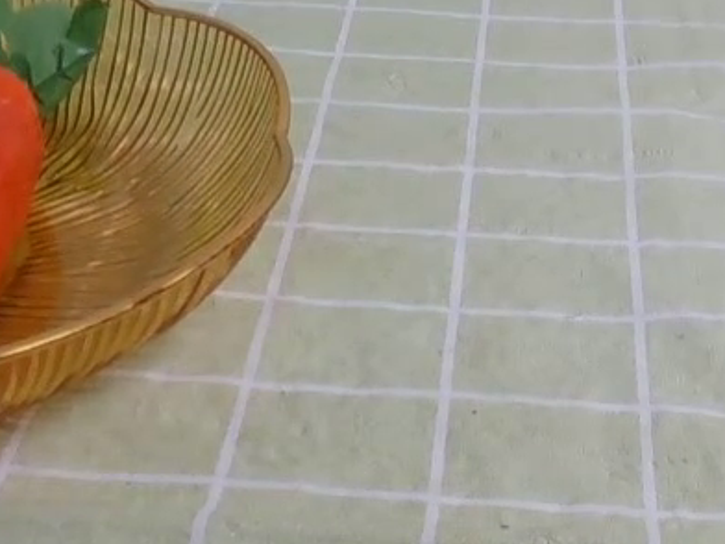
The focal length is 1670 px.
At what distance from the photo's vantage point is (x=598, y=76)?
0.564 meters

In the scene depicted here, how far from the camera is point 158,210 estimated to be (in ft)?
1.531

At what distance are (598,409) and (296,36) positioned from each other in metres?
0.236

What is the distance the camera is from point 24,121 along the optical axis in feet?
1.484

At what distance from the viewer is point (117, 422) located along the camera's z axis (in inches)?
15.36

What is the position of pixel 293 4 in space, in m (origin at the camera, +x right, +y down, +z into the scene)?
(-0.025, -0.096, 0.615)

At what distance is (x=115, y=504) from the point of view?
0.365 m

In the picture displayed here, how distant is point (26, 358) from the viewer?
0.356 m

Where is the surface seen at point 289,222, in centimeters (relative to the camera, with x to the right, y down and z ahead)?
(-2.0, -1.4, 47.4)

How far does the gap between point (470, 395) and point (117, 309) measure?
9.0 centimetres

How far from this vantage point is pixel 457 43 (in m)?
0.587

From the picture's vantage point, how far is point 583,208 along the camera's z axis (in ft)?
1.591

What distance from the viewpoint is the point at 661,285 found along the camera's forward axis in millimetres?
448

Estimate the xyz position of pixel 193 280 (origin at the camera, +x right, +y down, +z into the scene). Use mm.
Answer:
(-38, 2, 384)

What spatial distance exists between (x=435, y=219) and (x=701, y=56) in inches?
6.03
